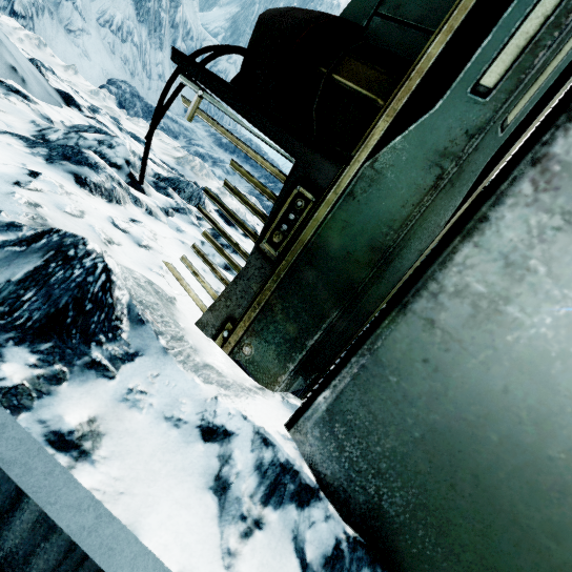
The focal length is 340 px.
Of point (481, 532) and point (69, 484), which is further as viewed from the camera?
point (69, 484)

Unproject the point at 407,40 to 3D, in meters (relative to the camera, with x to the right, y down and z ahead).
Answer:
(0.38, -0.75, 1.07)

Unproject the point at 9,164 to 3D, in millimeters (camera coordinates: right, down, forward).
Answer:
(-923, -402, 1195)

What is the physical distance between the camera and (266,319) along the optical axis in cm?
101

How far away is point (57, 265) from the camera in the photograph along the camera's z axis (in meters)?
0.71

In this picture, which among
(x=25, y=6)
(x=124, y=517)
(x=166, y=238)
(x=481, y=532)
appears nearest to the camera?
(x=124, y=517)

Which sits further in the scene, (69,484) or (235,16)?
(235,16)

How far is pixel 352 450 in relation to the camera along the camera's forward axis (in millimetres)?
725

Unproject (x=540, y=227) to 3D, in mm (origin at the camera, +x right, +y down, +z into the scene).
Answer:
(450, -101, 582)

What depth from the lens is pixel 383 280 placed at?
946mm

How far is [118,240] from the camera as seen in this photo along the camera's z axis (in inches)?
52.3

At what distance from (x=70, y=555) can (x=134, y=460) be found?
0.24 metres

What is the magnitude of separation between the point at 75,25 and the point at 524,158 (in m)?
22.6

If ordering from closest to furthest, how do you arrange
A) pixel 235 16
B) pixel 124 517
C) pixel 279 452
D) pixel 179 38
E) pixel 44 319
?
pixel 124 517
pixel 44 319
pixel 279 452
pixel 179 38
pixel 235 16

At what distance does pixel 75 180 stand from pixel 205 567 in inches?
61.9

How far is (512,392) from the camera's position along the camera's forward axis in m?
0.58

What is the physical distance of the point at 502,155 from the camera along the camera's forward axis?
91 centimetres

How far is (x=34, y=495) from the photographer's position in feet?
3.23

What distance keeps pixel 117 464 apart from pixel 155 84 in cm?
2578

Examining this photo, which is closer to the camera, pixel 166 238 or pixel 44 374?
pixel 44 374

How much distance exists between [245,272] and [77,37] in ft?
71.5

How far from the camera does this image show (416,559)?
63cm

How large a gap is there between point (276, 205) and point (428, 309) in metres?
0.56
